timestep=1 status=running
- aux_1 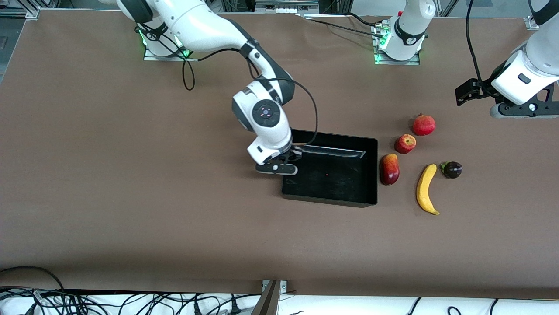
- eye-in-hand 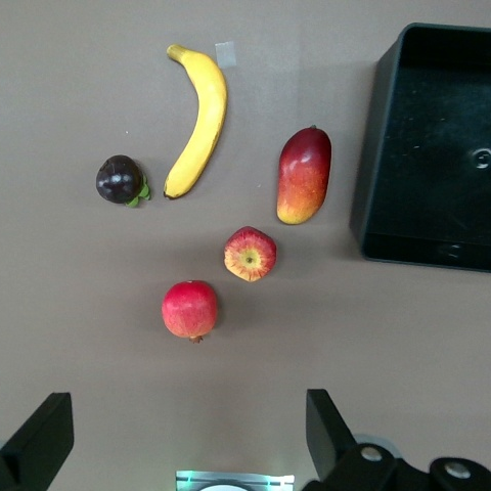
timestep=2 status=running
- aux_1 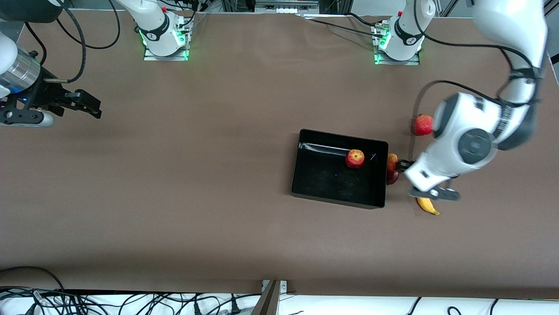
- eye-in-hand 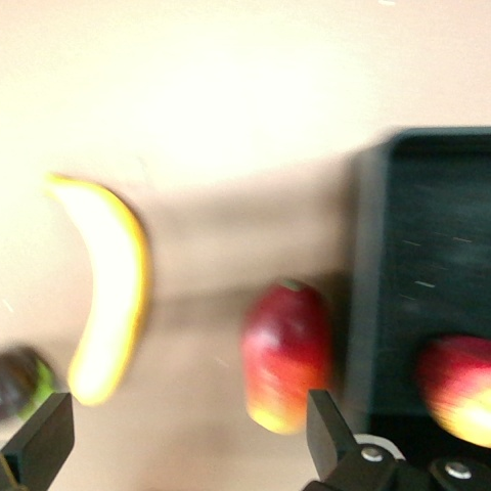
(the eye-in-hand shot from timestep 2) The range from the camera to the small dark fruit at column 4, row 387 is 12 inches.
